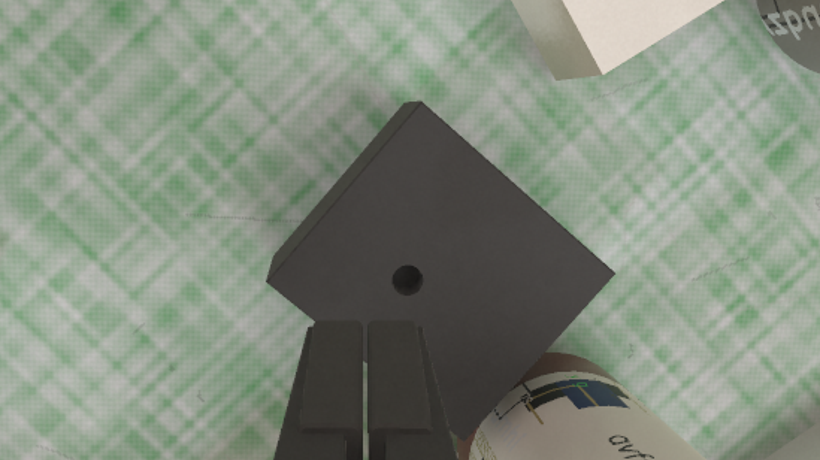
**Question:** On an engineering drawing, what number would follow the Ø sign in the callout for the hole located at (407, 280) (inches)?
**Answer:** 0.3 inches

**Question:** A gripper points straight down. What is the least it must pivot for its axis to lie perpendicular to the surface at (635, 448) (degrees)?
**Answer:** 90 degrees

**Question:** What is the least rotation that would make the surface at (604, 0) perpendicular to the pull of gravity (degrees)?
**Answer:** 0 degrees

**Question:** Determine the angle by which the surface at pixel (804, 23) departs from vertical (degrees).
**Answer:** 3 degrees

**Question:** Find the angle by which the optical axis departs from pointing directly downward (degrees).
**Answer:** 13 degrees

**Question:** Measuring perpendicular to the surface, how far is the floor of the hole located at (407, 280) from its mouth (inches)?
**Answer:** 0.3 inches

